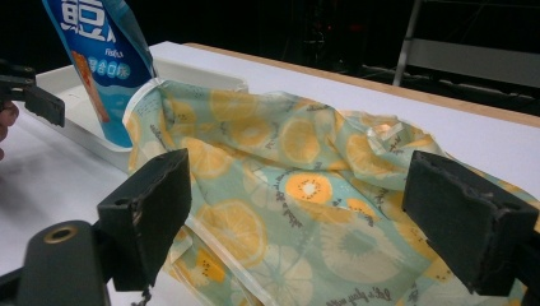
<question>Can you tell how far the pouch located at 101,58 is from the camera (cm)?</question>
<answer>27.3 centimeters</answer>
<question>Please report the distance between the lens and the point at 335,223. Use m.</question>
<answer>0.163 meters</answer>
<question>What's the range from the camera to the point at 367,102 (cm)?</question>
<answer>42.1 centimeters</answer>
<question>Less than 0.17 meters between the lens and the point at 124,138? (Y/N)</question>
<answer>N</answer>
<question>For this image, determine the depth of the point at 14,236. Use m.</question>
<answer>0.237 meters</answer>
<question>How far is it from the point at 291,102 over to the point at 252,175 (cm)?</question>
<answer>14.1 centimeters</answer>
